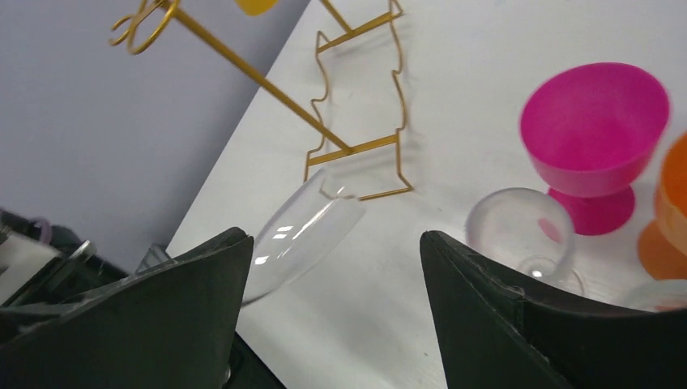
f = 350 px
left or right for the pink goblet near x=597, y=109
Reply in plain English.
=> Aligning the TCP with the pink goblet near x=597, y=109 requires a shift to the right.
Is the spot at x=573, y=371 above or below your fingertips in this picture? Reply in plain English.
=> In the picture, the spot at x=573, y=371 is below the fingertips.
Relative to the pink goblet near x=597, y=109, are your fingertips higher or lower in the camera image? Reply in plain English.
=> The fingertips are lower in the camera image.
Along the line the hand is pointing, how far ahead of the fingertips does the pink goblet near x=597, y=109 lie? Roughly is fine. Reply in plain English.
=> The approach-axis offset between the TCP and the pink goblet near x=597, y=109 is 0.14 metres.
